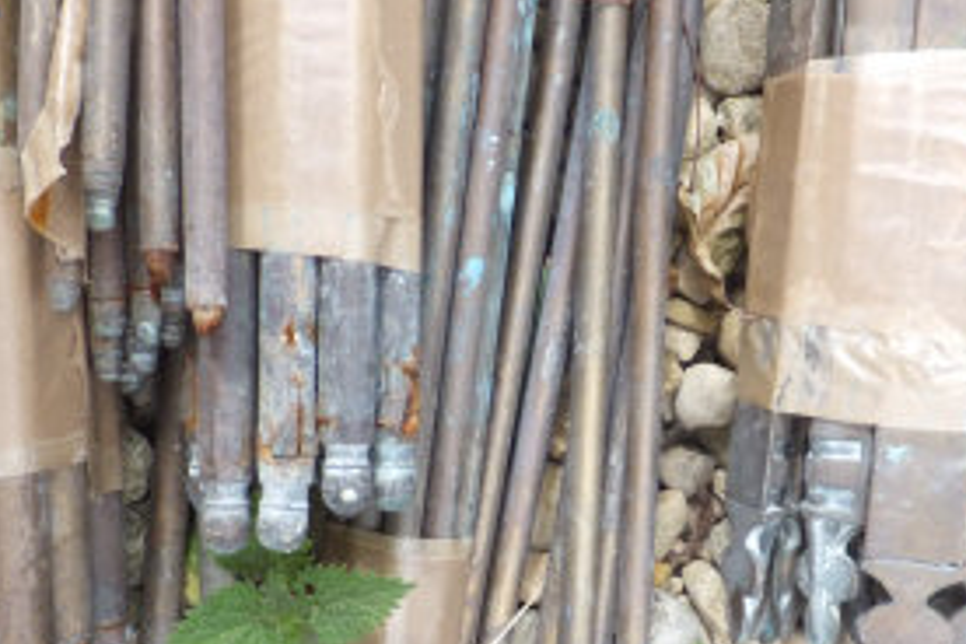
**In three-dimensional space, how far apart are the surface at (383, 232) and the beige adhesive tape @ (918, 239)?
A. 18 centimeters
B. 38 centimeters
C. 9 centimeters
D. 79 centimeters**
C

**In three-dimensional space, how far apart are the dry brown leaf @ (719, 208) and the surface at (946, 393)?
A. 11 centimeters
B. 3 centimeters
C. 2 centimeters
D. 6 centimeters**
D

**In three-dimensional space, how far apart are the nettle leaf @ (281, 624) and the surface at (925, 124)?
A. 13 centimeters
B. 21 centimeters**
A

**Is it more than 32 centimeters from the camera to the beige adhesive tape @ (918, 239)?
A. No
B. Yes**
A

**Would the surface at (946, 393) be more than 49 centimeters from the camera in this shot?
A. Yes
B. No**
B

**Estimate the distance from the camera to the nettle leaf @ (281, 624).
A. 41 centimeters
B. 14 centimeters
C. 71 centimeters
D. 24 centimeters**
D

